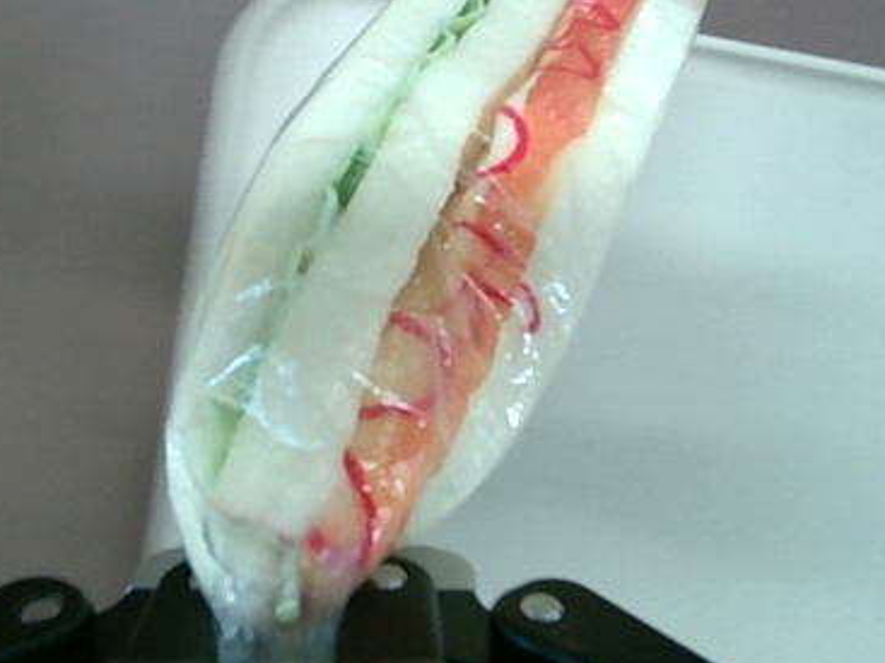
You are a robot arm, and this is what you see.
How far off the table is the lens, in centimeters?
The camera is at 27.6 centimeters.
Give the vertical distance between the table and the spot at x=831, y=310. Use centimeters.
It's 0.0 centimeters up.
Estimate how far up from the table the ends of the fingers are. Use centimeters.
The drop is 12.3 centimeters.
